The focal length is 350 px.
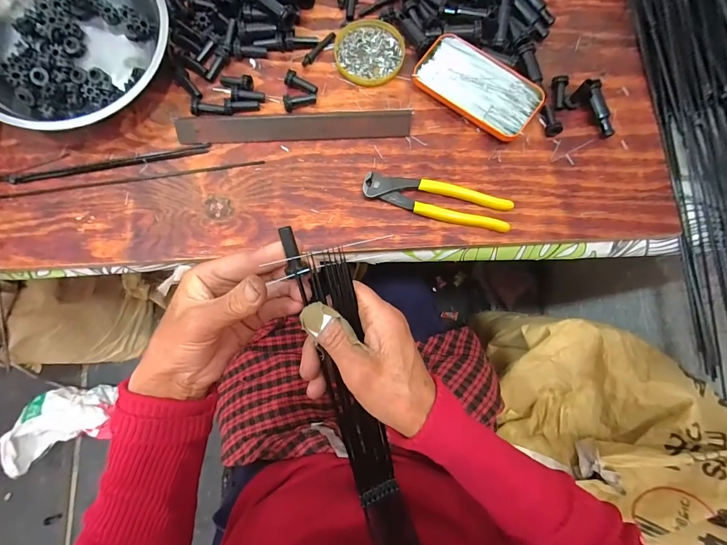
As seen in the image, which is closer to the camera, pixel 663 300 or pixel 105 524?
pixel 105 524

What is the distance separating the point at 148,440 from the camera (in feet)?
0.897

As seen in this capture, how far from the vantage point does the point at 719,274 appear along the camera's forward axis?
41.5 centimetres

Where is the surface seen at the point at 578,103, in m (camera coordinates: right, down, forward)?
(0.259, -0.204, 0.426)

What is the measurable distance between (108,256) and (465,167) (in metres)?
0.415

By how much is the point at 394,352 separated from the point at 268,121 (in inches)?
12.15

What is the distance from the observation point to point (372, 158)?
414 mm

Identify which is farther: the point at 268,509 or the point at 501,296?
the point at 501,296

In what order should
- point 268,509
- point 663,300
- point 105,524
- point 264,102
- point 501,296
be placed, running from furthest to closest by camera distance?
point 501,296 → point 663,300 → point 264,102 → point 268,509 → point 105,524

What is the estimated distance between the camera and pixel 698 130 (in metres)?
0.430

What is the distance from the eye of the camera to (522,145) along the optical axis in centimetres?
41.8

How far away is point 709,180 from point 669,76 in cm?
13.9

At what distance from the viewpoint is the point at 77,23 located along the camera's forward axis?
41.9 cm

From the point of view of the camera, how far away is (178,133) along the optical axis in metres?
0.408

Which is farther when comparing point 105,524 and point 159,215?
point 159,215

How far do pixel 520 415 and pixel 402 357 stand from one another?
567mm

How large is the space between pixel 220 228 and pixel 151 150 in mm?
127

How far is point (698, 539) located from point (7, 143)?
1100 millimetres

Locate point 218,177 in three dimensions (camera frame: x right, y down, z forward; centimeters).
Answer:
(-16.7, -10.9, 40.7)

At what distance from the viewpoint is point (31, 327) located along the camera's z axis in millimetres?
790

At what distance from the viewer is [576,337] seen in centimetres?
58.2

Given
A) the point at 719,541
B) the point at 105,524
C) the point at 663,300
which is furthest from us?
the point at 663,300

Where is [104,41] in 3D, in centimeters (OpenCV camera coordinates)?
(-31.2, -28.0, 42.7)
